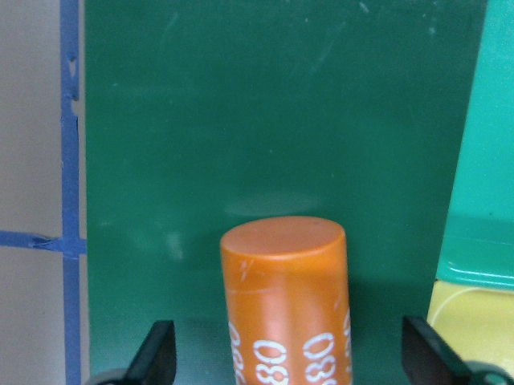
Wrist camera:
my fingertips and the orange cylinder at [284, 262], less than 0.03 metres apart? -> No.
